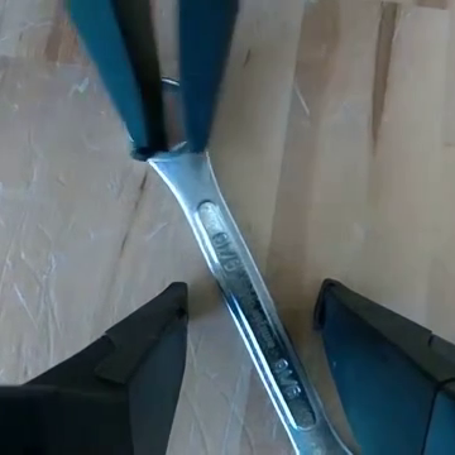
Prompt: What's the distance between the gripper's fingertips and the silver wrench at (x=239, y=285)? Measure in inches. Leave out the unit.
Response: 0.3

